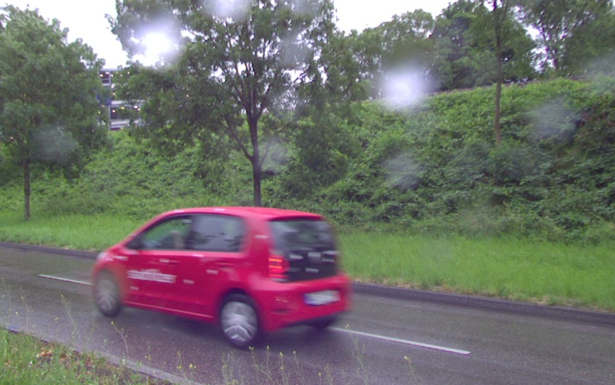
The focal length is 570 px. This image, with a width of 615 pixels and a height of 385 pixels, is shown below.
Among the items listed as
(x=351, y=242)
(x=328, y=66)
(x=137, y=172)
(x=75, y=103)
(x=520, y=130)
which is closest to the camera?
(x=351, y=242)

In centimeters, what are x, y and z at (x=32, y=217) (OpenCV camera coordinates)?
(-1466, 130, 2900)

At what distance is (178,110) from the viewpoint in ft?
48.0

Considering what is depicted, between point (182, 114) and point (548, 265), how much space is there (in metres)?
9.11

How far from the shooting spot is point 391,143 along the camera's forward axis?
22.8 m

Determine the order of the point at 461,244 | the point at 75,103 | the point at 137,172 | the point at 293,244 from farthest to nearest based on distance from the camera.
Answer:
the point at 137,172 → the point at 75,103 → the point at 461,244 → the point at 293,244

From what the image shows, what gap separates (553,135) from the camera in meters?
20.3

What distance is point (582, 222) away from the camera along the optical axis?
15386mm

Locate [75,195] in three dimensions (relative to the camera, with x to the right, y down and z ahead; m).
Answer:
(-13.94, 0.15, 32.96)

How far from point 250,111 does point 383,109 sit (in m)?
12.6

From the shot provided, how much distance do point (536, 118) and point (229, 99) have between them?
1248 centimetres

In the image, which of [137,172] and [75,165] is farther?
[137,172]

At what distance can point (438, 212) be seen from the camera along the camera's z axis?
18567 millimetres

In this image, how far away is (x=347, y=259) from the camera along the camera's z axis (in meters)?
5.17

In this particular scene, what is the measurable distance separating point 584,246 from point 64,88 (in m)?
22.0

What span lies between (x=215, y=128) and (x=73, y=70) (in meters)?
12.2

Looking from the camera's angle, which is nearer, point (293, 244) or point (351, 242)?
point (351, 242)

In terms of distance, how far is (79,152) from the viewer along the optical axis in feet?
78.6

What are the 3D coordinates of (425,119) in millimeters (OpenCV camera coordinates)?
(4799, -2928, 23921)

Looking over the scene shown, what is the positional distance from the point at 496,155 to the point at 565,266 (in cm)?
815

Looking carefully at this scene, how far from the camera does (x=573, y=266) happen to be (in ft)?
36.1

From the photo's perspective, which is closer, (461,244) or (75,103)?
(461,244)

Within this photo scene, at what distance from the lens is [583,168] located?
17954mm
